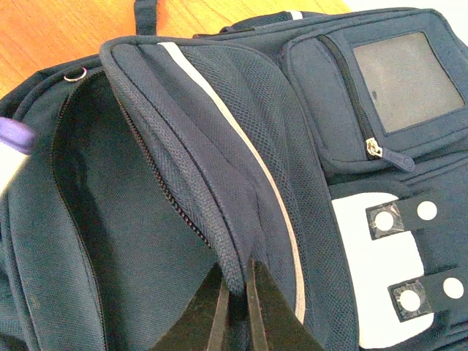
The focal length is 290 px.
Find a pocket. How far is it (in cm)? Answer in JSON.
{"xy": [381, 85], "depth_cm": 23.7}
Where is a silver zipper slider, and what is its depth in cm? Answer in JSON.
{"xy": [402, 161], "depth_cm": 22.4}
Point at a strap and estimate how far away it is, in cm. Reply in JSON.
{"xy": [142, 18], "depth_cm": 31.9}
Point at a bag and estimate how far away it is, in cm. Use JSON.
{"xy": [300, 137], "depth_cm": 20.8}
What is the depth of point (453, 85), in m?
0.249
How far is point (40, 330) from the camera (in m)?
0.148
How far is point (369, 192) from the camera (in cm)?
22.7
